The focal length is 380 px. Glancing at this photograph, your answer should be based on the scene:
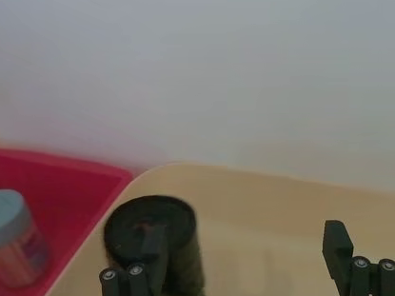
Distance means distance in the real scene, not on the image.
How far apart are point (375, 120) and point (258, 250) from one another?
15.2 centimetres

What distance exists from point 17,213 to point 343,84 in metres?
0.254

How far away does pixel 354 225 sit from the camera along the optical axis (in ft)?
0.969

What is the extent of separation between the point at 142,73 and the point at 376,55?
175 mm

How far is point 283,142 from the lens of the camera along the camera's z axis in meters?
0.286

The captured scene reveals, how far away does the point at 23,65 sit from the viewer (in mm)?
362

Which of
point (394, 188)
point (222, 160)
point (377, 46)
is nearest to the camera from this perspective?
point (377, 46)

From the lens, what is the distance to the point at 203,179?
31.9 centimetres

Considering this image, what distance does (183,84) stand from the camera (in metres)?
0.294

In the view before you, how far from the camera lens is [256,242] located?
328 mm

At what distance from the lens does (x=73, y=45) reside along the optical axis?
12.52 inches

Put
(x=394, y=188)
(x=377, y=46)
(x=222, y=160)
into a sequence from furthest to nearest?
(x=222, y=160) > (x=394, y=188) > (x=377, y=46)

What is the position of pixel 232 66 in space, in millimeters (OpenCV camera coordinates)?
(25, -58, 264)

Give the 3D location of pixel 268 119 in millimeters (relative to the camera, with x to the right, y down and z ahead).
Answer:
(54, -21, 279)

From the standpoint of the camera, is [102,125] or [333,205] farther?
[102,125]

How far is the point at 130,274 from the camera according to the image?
0.475 feet

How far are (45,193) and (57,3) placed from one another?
0.187m

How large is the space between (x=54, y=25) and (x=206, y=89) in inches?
5.39

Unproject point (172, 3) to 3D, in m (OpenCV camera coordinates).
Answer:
(-0.017, -0.097, 0.253)

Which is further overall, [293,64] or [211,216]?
[211,216]

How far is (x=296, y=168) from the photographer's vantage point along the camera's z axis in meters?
0.295

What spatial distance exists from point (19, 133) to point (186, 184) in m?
0.220
